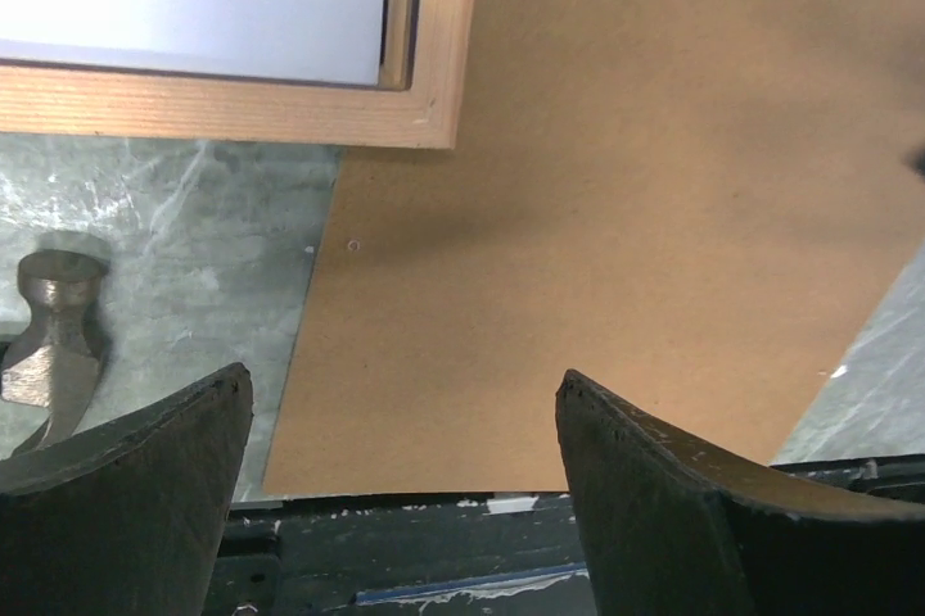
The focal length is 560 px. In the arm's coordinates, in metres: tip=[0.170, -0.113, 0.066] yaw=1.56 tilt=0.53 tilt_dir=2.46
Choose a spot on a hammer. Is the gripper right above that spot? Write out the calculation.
Hammer: pixel (50, 334)
Where the gripper would land: (352, 284)
Gap right in the picture ~ -0.093 m
Gap up in the picture ~ 0.004 m
Picture right, in the arm's axes = (cos(yaw), sin(yaw)) = (cos(1.56), sin(1.56)) = (0.011, 1.000)
Picture up, in the arm's axes = (-sin(yaw), cos(yaw)) = (-1.000, 0.011)
Move = gap right * picture right + gap up * picture up = -0.093 * (0.011, 1.000) + 0.004 * (-1.000, 0.011) = (-0.005, -0.093) m
Target = tip + move = (0.170, -0.113) + (-0.005, -0.093) = (0.165, -0.206) m
Length of the move = sqrt((-0.005)**2 + (-0.093)**2) = 0.093 m
Lined up (within 0.02 m)? 0.093 >= 0.02, so no
